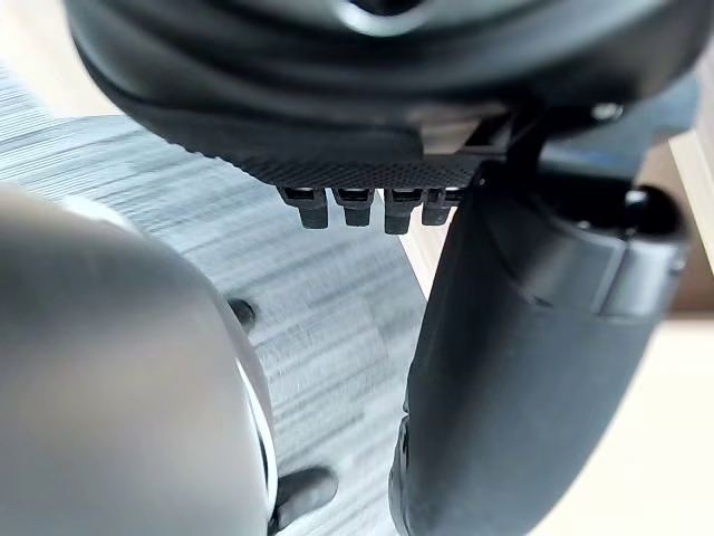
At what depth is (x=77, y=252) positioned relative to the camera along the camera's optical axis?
12.6cm

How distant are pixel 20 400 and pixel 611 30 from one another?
14.8cm

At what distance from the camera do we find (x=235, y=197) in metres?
0.573

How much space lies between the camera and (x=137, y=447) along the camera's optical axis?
0.110m

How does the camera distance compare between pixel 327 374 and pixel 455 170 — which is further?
pixel 327 374

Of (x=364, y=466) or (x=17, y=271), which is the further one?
(x=364, y=466)

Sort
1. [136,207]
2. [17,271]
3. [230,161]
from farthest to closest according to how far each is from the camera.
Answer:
[136,207] → [17,271] → [230,161]

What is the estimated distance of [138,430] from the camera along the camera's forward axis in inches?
4.41

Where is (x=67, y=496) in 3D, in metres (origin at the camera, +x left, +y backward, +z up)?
(0.085, -0.090, -0.059)

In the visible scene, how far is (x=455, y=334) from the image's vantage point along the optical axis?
2.26 inches

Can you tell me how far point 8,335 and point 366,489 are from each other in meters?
0.633

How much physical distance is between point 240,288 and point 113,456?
48.4 centimetres

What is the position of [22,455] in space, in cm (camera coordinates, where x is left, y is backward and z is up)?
(9.2, -8.4, -4.5)

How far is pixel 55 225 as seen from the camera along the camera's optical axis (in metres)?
0.129

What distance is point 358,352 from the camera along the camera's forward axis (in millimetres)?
625

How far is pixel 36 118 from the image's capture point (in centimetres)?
48.9

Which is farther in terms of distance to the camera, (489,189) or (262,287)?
(262,287)

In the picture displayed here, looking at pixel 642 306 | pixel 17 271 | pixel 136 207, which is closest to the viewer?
pixel 642 306

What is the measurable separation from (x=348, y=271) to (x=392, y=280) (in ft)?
0.298

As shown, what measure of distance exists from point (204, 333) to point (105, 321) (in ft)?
0.125

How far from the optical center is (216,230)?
0.558 metres

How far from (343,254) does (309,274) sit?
7.5cm

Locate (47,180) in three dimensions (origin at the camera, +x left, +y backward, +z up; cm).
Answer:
(48.4, -48.9, 15.4)
